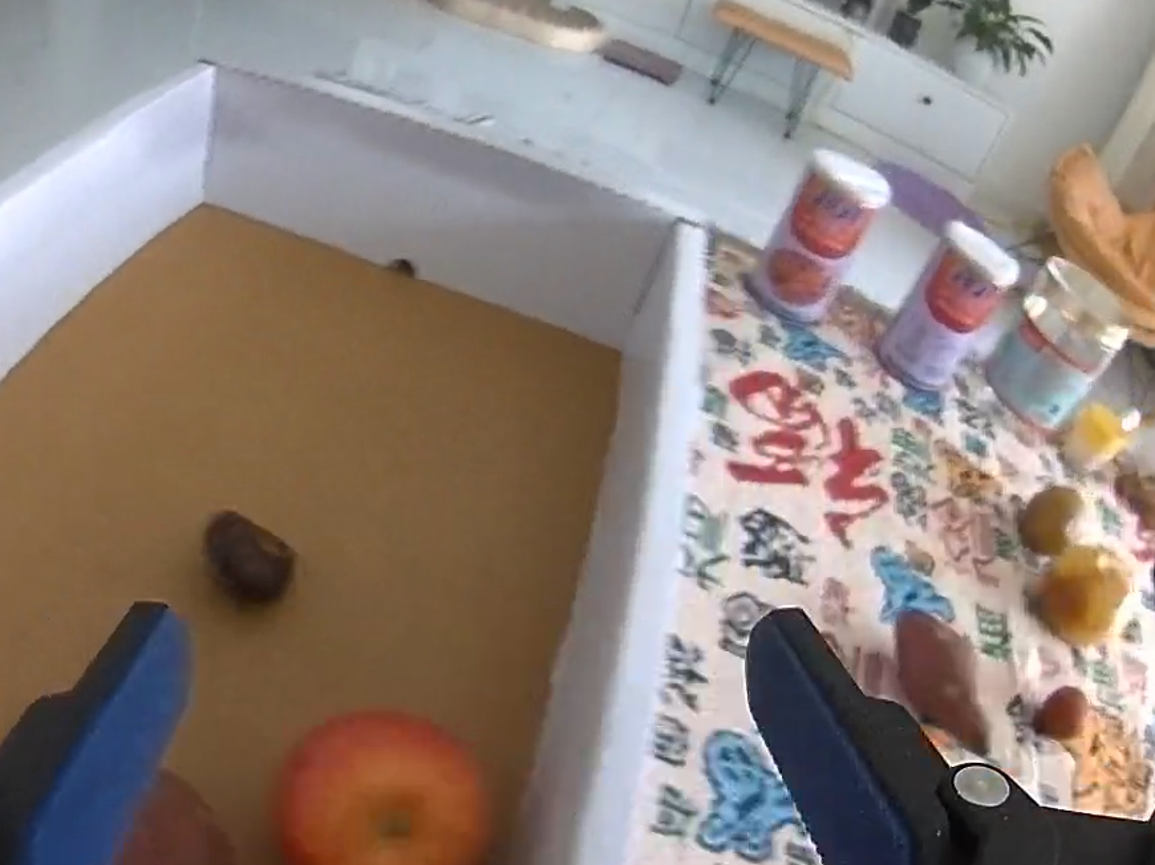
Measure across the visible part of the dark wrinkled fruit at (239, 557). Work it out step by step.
True size: about 3.6 cm
Opposite edges: (204, 536), (287, 586)
Size in the image = sqrt((287 - 204)^2 + (586 - 536)^2) = 97 px
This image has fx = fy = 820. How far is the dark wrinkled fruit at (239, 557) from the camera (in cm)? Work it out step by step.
Depth = focal length * true size / size in the image = 820 * 3.6 / 97 = 30.4 cm
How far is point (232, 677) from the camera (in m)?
0.275
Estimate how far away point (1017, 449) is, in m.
0.522
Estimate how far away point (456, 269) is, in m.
0.457
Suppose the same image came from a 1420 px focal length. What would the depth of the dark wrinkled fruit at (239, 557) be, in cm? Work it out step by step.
Depth = focal length * true size / size in the image = 1420 * 3.6 / 97 = 52.7 cm
